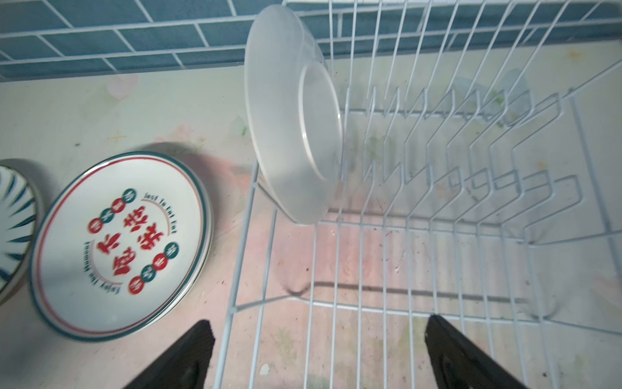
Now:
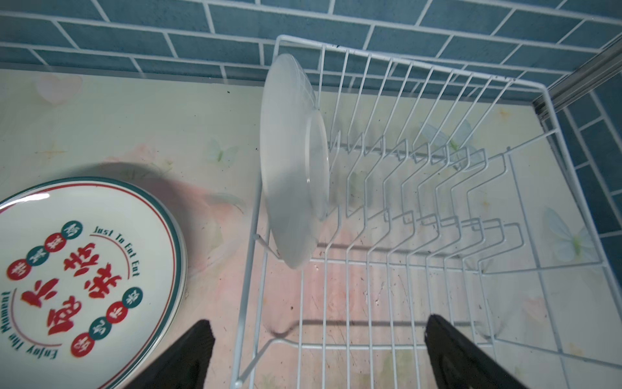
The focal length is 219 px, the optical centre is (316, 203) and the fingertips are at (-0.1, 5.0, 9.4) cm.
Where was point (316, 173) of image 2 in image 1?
[319, 131]
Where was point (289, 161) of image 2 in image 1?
[280, 116]
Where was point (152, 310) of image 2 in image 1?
[185, 261]
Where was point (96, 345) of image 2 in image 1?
[145, 286]
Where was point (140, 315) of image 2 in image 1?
[176, 265]
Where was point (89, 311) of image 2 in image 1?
[141, 259]
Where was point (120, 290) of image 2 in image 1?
[162, 244]
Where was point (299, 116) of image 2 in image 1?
[291, 66]
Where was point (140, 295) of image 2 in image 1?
[177, 249]
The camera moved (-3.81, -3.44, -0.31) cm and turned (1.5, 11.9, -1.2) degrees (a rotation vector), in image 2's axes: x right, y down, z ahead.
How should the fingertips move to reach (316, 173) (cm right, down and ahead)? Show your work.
Same point in image 1: (319, 131)
Lens distortion: small
Corrected for the turn = (319, 131) rotated by (-1.5, -11.9, 1.2) degrees = (275, 136)
Parallax in x = 275 - 316 = -41 px
Pixels from centre = 275 - 316 = -41 px
Depth = (focal length · move right - pixels from centre · move ahead) / parallax = (219 · (-3.81) - (-41) · (-0.31)) / (-41) = (-834.39 - 12.71) / (-41) = -847.1 / (-41) = 20.7 cm
Right of the camera = (x - centre x) · depth / focal length = (316 - 316) · 20.7 / 219 = 0.0 cm
Down from the camera = (y - centre y) · depth / focal length = (173 - 203) · 20.7 / 219 = -2.8 cm
From the fingertips = (right, down, depth) - fingertips = (0.0, -2.8, 20.7) - (-0.1, 5.0, 9.4) = (0.1, -7.8, 11.3) cm
If I closed now, would that point be between the fingertips? no
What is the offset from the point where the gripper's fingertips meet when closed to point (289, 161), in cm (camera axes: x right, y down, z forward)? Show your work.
Same point in image 1: (280, 116)
Lens distortion: small
Corrected for the turn = (280, 116) rotated by (-1.5, -11.9, 1.2) degrees = (233, 117)
Parallax in x = 233 - 289 = -56 px
Pixels from centre = 233 - 316 = -83 px
Depth = (focal length · move right - pixels from centre · move ahead) / parallax = (219 · (-3.81) - (-83) · (-0.31)) / (-56) = (-834.39 - 25.73) / (-56) = -860.12 / (-56) = 15.4 cm
Right of the camera ≈ -1.9 cm
Down from the camera ≈ -2.8 cm
From the fingertips = (right, down, depth) - fingertips = (-1.9, -2.8, 15.4) - (-0.1, 5.0, 9.4) = (-1.8, -7.8, 6.0) cm
If I closed now, would that point be between the fingertips? no
